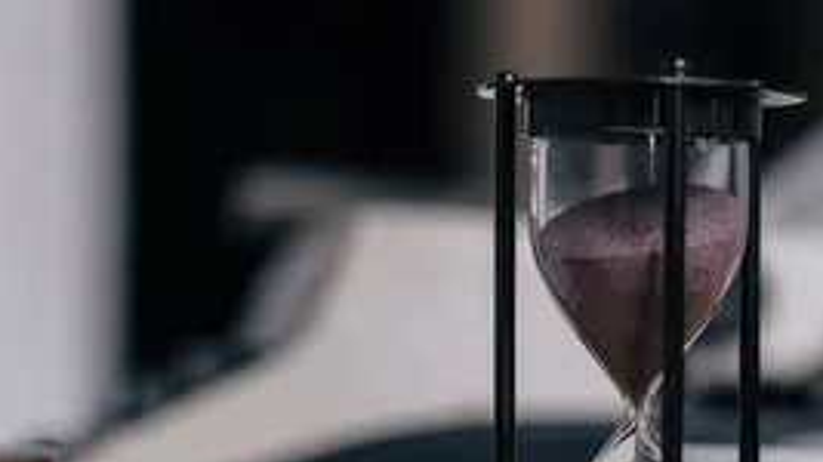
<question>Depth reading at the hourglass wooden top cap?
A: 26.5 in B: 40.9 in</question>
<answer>B</answer>
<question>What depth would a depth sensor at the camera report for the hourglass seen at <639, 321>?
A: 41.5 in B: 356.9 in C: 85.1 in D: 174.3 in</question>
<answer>A</answer>
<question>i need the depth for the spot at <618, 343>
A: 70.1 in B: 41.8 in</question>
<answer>B</answer>
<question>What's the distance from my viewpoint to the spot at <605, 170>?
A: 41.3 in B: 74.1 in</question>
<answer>A</answer>
